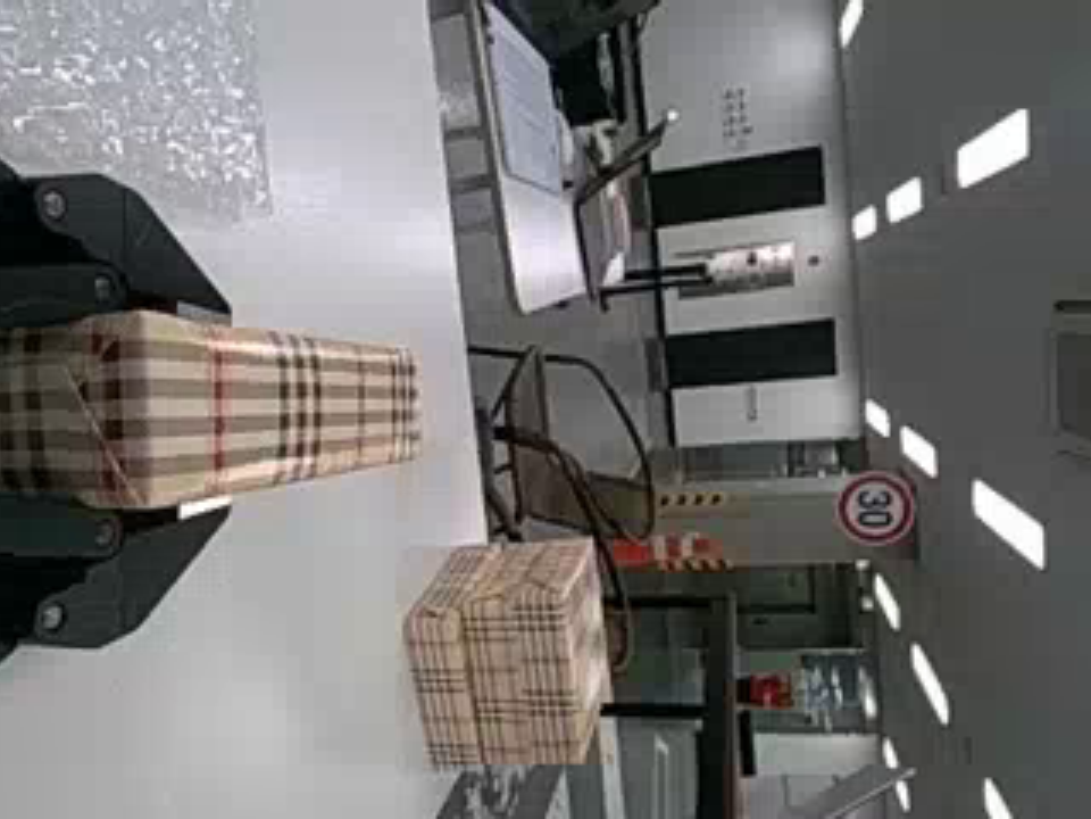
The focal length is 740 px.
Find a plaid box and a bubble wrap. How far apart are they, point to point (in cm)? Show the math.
Plaid box: at (124, 411), depth: about 11.5 cm
Bubble wrap: at (103, 87), depth: about 22.2 cm
Gap across the image: about 11.7 cm
Depth gap = 22.2 - 11.5 = 10.7 cm
Straight-line distance = sqrt(gap across the image^2 + depth gap^2) = sqrt(11.7^2 + 10.7^2) = 15.9 cm
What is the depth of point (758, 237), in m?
7.984
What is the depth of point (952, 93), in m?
5.065
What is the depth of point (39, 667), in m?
0.209
